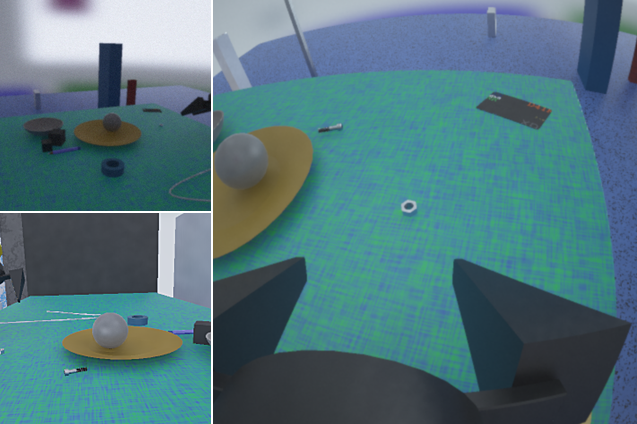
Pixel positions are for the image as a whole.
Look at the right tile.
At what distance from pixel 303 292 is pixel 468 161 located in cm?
19.8

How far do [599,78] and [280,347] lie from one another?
2529mm

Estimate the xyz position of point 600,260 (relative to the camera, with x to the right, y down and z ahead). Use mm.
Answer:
(142, 38, 206)

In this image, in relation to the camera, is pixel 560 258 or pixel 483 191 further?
pixel 483 191

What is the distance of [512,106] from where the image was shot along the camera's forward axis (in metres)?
0.348

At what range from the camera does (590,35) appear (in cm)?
170.7

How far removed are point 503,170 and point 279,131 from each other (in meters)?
0.291

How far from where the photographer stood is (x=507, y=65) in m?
2.348

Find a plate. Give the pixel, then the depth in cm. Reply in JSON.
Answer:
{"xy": [236, 214], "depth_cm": 27.7}

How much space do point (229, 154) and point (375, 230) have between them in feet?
0.574

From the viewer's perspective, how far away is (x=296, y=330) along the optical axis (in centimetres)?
19.5

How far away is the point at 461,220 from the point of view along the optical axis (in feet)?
0.808

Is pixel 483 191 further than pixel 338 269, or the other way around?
pixel 483 191

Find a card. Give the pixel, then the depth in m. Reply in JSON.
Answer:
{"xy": [515, 109], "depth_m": 0.342}

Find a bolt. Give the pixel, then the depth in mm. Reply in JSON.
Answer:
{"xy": [332, 128], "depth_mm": 350}

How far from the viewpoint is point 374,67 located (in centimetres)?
259.0

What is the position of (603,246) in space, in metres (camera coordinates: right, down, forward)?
(0.149, 0.028, 0.213)

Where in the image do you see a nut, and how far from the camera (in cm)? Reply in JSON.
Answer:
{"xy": [408, 205], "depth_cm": 25.8}

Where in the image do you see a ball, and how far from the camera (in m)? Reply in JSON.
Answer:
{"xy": [241, 161], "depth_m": 0.257}

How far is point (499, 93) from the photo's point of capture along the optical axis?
0.370m

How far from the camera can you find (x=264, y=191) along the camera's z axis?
0.293m

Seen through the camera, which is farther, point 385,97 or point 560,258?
point 385,97
